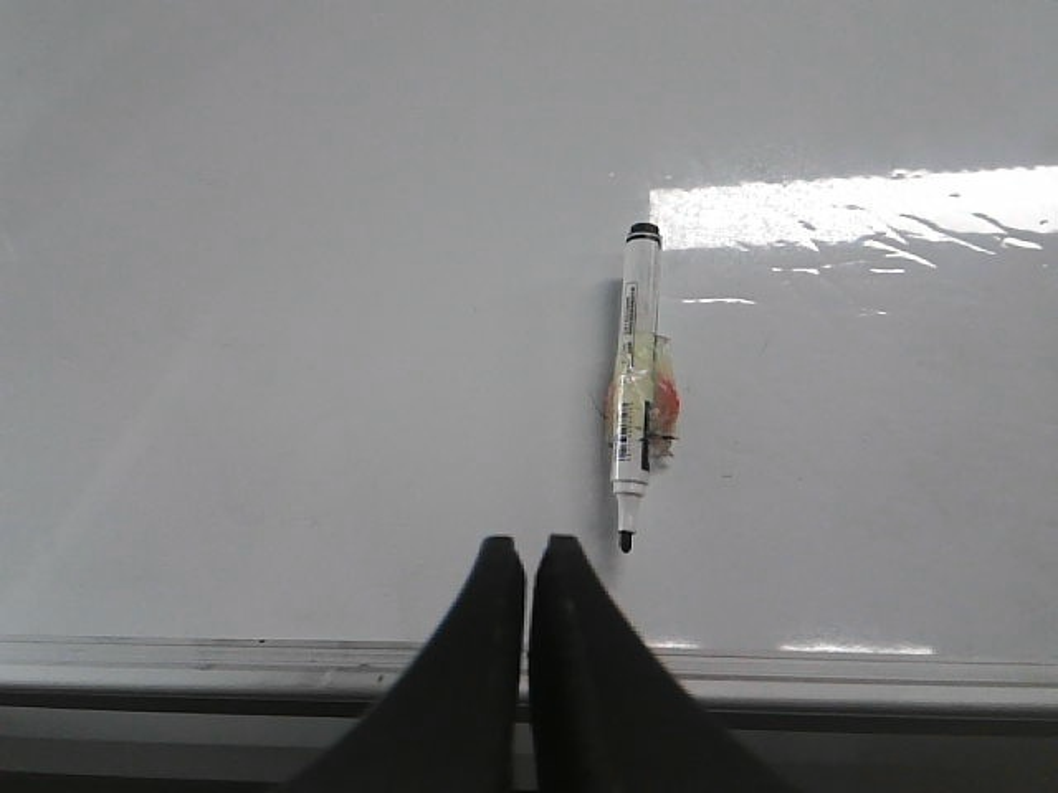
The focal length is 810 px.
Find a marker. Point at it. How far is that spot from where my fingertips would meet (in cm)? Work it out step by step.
Where the fingertips would meet: at (527, 595), depth ≈ 11.6 cm
Marker: at (633, 389), depth ≈ 32.2 cm
Forward = object depth - fingertip depth = 32.2 - 11.6 = 20.6 cm
Right of the fingertips ≈ 4.2 cm
Down from the fingertips ≈ -2.3 cm
Total distance = √(forward² + right² + down²) = √(20.6² + 4.2² + (-2.3)²) = 21.1 cm
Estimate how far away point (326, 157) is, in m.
0.404
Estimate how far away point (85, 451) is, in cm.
34.8
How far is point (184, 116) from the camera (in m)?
0.418
